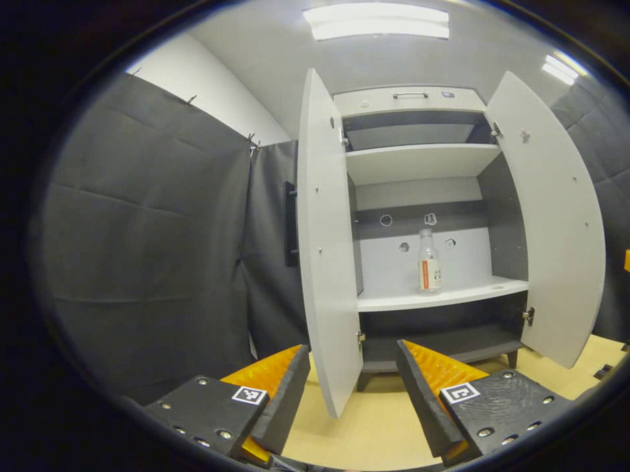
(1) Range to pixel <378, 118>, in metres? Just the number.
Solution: 0.554
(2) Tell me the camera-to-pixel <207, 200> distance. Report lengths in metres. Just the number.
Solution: 0.952
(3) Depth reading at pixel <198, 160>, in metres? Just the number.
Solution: 0.908
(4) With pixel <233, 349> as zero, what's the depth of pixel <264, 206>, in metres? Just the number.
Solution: 0.325
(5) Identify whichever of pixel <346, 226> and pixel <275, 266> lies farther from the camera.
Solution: pixel <275, 266>
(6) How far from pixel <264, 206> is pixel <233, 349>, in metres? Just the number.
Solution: 0.875
